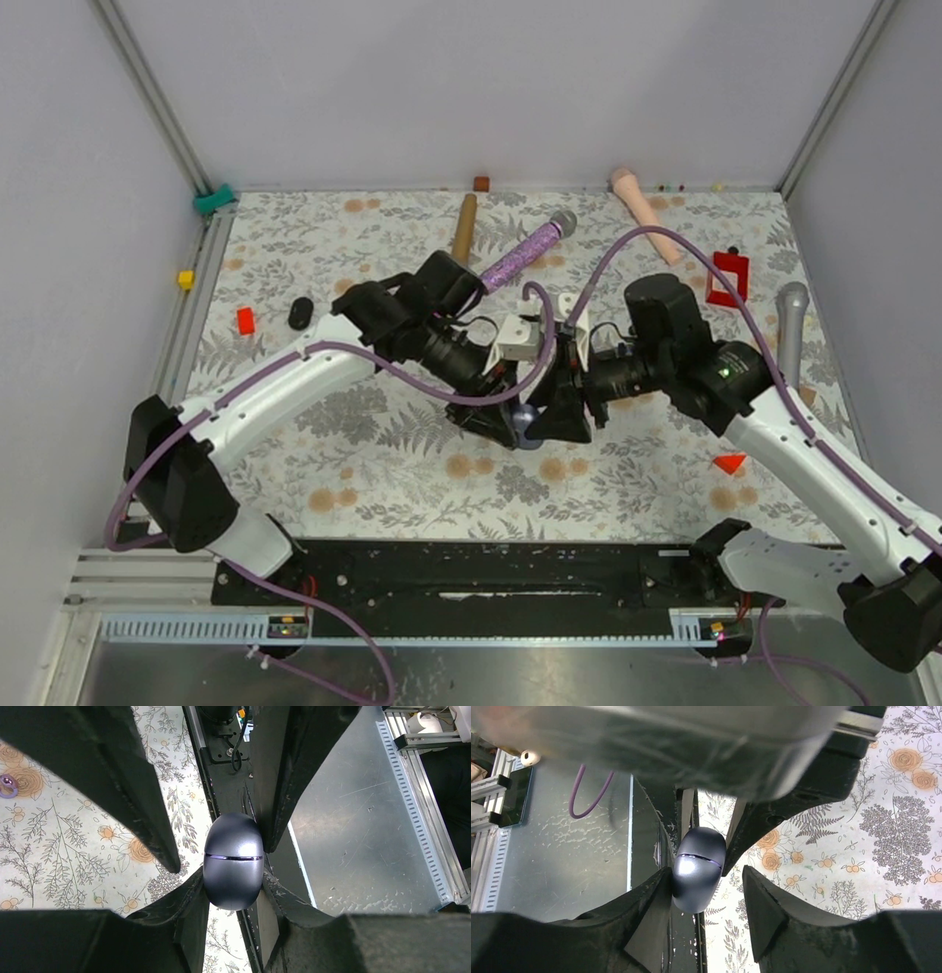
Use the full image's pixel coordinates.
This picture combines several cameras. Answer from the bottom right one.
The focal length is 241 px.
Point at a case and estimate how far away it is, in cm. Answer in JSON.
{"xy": [697, 868], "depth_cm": 12.9}
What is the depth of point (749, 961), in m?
0.348
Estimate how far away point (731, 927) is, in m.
0.368
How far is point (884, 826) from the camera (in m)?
0.344
